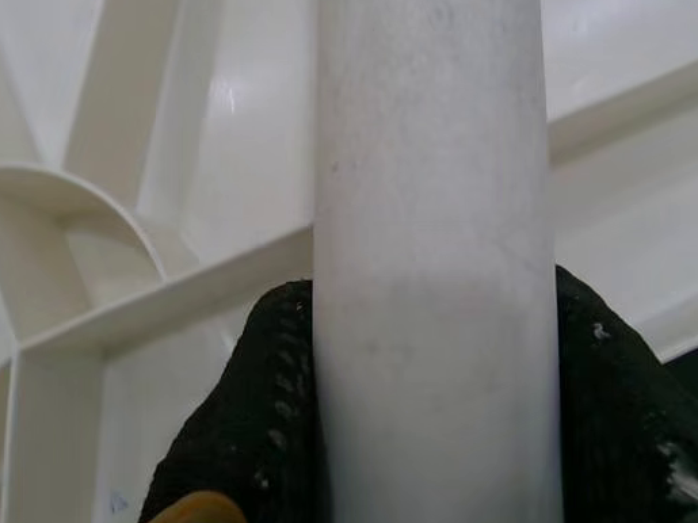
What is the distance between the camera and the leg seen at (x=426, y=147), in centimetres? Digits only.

7.0

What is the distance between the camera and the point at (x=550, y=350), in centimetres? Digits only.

7.2

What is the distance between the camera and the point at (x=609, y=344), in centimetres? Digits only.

6.9

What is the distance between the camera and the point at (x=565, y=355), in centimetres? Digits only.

7.4

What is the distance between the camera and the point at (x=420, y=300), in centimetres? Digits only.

6.8

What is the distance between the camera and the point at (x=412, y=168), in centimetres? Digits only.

7.0

